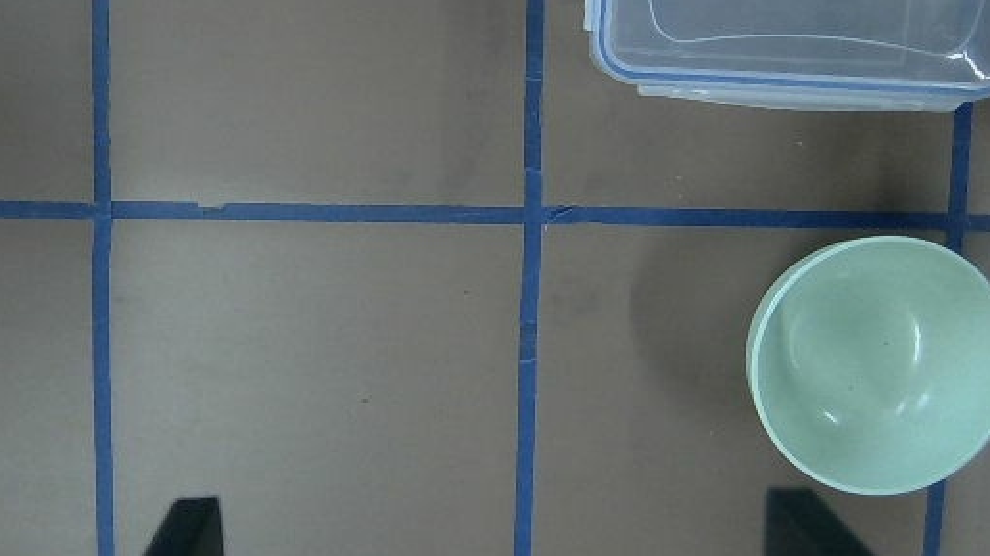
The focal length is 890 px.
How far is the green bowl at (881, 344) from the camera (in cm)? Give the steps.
True size ~ 13.1 cm
Edges: (843, 244), (924, 486)
Size in pixels = sqrt((924 - 843)**2 + (486 - 244)**2) = 255 px
Distance = focal length * true size / size in pixels = 890 * 13.1 / 255 = 45.7 cm
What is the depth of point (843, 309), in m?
0.501
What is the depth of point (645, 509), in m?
0.518
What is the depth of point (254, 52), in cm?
50.2
